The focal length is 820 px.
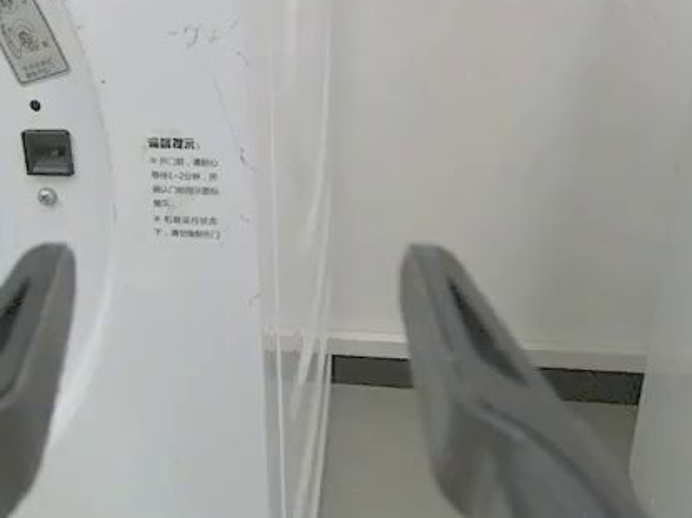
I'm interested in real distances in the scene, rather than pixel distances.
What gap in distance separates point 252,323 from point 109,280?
0.069 m

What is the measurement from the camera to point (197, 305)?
0.372 m

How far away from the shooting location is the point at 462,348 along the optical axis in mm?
97

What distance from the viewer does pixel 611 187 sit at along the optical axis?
2.873 ft

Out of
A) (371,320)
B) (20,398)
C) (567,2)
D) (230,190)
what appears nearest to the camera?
(20,398)

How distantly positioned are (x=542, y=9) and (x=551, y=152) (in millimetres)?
145

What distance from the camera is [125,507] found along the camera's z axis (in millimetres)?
434

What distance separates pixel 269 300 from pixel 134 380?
3.07 inches

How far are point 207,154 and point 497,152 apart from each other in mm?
574

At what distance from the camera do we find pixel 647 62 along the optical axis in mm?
813

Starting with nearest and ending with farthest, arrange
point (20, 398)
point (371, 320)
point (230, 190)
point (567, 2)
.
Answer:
point (20, 398) → point (230, 190) → point (567, 2) → point (371, 320)

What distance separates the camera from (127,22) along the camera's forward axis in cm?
31.4

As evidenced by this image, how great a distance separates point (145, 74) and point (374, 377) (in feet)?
2.425

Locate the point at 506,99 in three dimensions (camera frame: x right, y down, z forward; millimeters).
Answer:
(156, -160, 841)

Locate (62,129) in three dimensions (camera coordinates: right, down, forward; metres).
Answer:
(-0.128, -0.059, 0.357)

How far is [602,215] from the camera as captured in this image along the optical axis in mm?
891

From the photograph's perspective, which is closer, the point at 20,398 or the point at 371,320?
the point at 20,398

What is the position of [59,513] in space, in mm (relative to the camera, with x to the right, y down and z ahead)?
(-157, 140, 439)

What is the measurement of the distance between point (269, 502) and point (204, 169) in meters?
0.184

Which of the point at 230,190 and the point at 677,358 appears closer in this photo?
the point at 230,190

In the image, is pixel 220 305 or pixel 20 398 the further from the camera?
pixel 220 305

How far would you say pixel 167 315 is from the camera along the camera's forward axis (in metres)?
0.376

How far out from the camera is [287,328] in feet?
1.553
